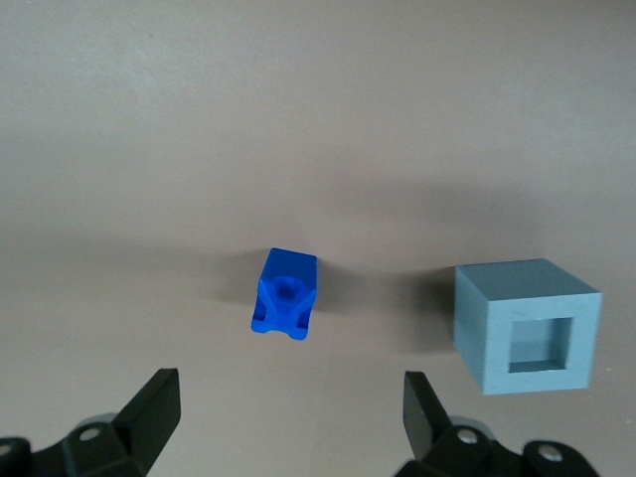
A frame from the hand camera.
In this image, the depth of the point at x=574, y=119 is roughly thirty-four centimetres.
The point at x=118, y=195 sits thirty-six centimetres from the camera.
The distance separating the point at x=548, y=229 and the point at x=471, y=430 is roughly thirty-three centimetres.
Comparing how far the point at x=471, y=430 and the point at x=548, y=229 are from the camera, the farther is the point at x=548, y=229.
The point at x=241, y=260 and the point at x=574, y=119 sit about thirty-four centimetres from each other.
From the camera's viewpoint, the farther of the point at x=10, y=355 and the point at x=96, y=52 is the point at x=10, y=355.
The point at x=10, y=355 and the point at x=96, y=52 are thirty-two centimetres apart.
